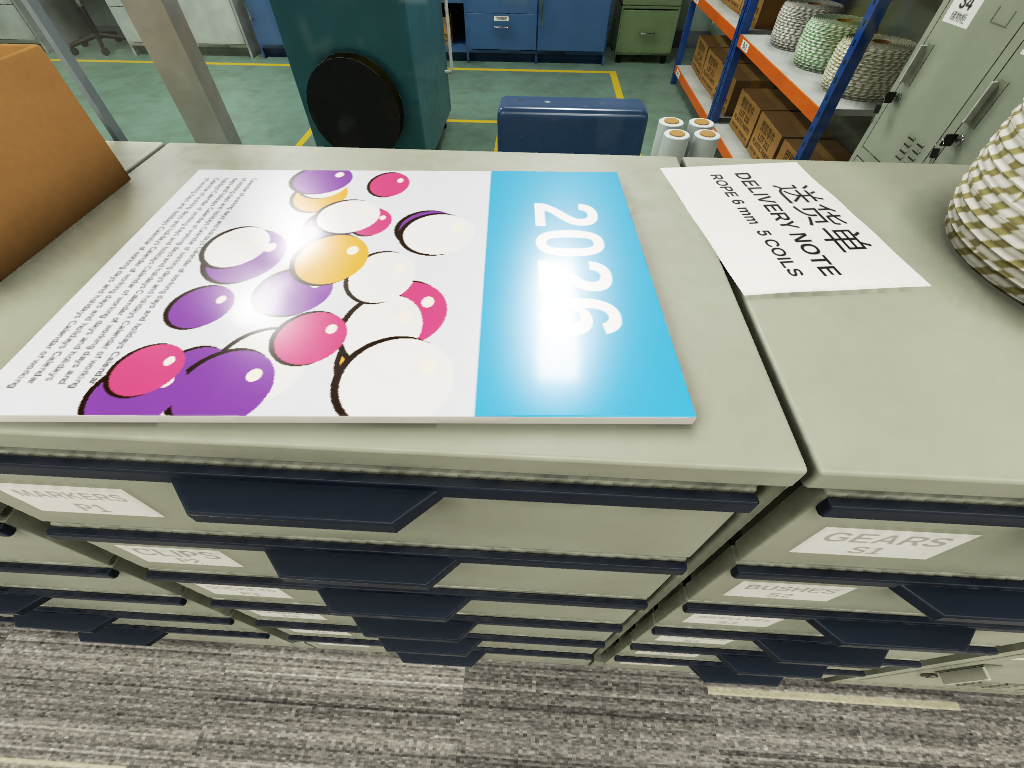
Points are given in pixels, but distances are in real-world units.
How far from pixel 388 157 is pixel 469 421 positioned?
0.365 m

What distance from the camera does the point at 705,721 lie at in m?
0.852

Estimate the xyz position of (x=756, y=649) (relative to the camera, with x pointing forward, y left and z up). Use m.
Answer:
(0.648, -0.367, -0.398)

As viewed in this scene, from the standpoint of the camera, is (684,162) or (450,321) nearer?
(450,321)

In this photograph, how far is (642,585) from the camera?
415 millimetres

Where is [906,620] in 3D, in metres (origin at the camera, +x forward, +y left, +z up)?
(0.442, -0.404, -0.242)

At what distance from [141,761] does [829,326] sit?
129.0cm

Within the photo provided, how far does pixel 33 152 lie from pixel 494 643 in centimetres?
81.3

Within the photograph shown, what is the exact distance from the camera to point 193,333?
286 millimetres

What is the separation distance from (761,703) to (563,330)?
1.009 meters

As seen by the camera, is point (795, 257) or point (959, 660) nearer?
point (795, 257)

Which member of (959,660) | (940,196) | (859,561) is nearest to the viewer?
(859,561)

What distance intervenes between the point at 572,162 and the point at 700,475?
0.367m

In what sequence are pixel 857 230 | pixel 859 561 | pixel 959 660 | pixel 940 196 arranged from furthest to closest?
pixel 959 660
pixel 940 196
pixel 857 230
pixel 859 561

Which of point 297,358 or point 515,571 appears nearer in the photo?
point 297,358

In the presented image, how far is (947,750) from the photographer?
2.709 ft

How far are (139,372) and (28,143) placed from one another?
0.258m

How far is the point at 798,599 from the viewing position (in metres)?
0.422

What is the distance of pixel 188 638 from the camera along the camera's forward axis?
0.916 m

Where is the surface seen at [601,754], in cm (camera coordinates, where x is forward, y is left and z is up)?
(82.0, -17.0, -70.3)

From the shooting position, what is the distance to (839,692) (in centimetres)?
88.2

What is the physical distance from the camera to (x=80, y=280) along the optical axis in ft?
1.094

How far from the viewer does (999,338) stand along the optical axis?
0.298 metres
